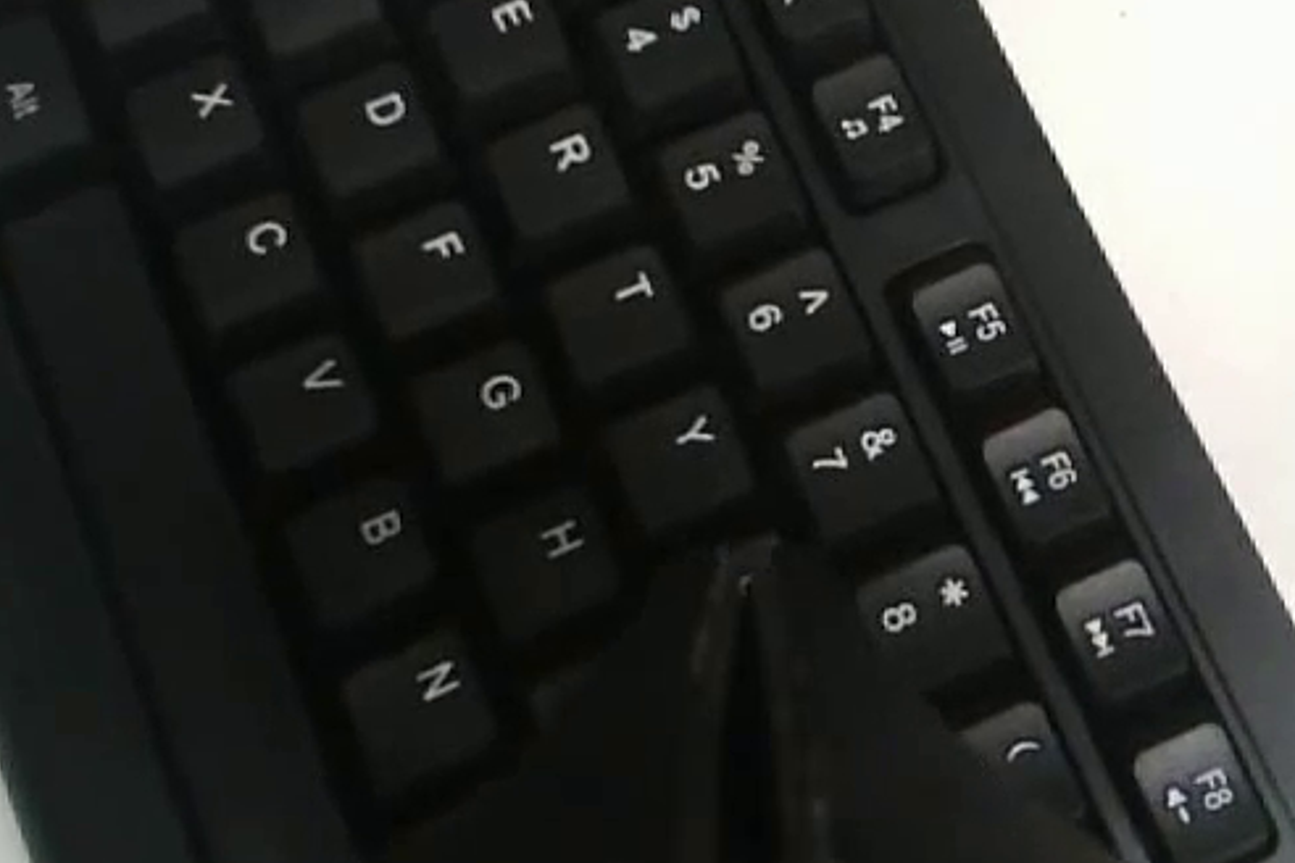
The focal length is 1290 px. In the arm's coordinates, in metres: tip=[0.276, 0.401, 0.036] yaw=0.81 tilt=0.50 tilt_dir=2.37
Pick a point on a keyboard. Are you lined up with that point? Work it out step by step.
Keyboard: pixel (461, 193)
Spot straight below the gripper: (735, 679)
Gap right in the picture ~ -0.035 m
Gap up in the picture ~ 0.057 m
Picture right, in the arm's axes = (cos(yaw), sin(yaw)) = (cos(0.81), sin(0.81)) = (0.689, 0.724)
Picture up, in the arm's axes = (-sin(yaw), cos(yaw)) = (-0.724, 0.689)
Move = gap right * picture right + gap up * picture up = -0.035 * (0.689, 0.724) + 0.057 * (-0.724, 0.689) = (-0.065, 0.014) m
Target = tip + move = (0.276, 0.401) + (-0.065, 0.014) = (0.211, 0.415) m
Distance to move = sqrt((-0.065)**2 + 0.014**2) = 0.066 m
Lined up (within 0.02 m)? 0.066 >= 0.02, so no
